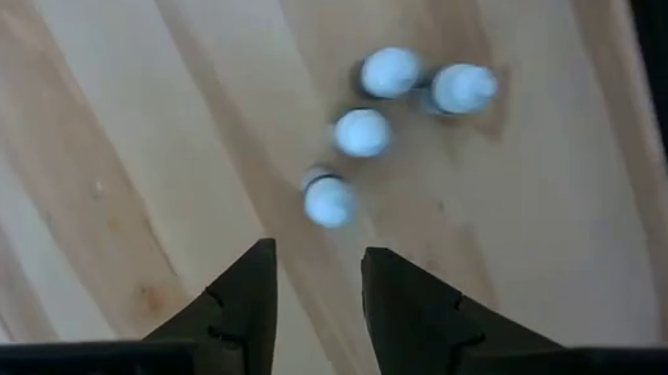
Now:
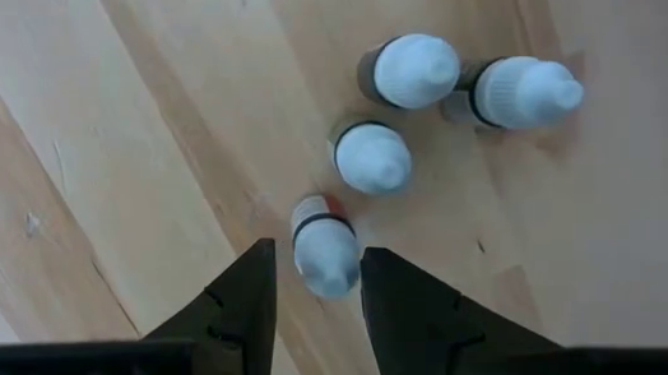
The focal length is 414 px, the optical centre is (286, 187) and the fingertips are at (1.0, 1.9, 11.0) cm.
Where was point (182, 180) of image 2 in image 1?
[217, 152]
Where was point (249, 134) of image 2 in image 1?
[268, 118]
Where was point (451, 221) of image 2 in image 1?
[418, 185]
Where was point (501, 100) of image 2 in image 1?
[447, 94]
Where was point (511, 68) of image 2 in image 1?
[453, 72]
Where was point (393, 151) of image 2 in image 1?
[377, 129]
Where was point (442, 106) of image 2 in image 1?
[409, 98]
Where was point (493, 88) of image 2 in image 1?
[442, 86]
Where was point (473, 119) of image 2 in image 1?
[431, 107]
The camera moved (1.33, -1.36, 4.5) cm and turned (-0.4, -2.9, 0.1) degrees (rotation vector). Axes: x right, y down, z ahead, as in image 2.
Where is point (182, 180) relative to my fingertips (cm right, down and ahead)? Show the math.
Match in image 1: (217, 152)
Lens distortion: small
With the camera's turn undone = (217, 152) rotated by (0.4, 2.9, -0.1) degrees = (238, 149)
Disparity in x = 238 − 182 = 56 px
Pixels from centre = 238 − 286 = -48 px
Depth = (focal length × move right − pixels from centre × move ahead) / disparity = (414 × 1.33 − (-48) × 4.5) / 56 = (550.62 − (-216)) / 56 = 766.62 / 56 = 13.7 cm
Right of the camera = (x − centre x) × depth / focal length = (182 − 286) × 13.7 / 414 = -3.4 cm
Down from the camera = (y − centre y) × depth / focal length = (180 − 187) × 13.7 / 414 = -0.2 cm
Offset = (right, down, depth) − fingertips = (-3.4, -0.2, 13.7) − (1.0, 1.9, 11.0) = (-4.4, -2.1, 2.7) cm
Between the fingers? no
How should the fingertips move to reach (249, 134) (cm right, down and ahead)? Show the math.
Match in image 1: (268, 118)
Lens distortion: small
With the camera's turn undone = (268, 118) rotated by (0.4, 2.9, -0.1) degrees = (289, 115)
Disparity in x = 289 − 249 = 40 px
Pixels from centre = 289 − 286 = 3 px
Depth = (focal length × move right − pixels from centre × move ahead) / disparity = (414 × 1.33 − 3 × 4.5) / 40 = (550.62 − 13.5) / 40 = 537.12 / 40 = 13.4 cm
Right of the camera = (x − centre x) × depth / focal length = (249 − 286) × 13.4 / 414 = -1.2 cm
Down from the camera = (y − centre y) × depth / focal length = (134 − 187) × 13.4 / 414 = -1.7 cm
Offset = (right, down, depth) − fingertips = (-1.2, -1.7, 13.4) − (1.0, 1.9, 11.0) = (-2.2, -3.6, 2.4) cm
Between the fingers? no
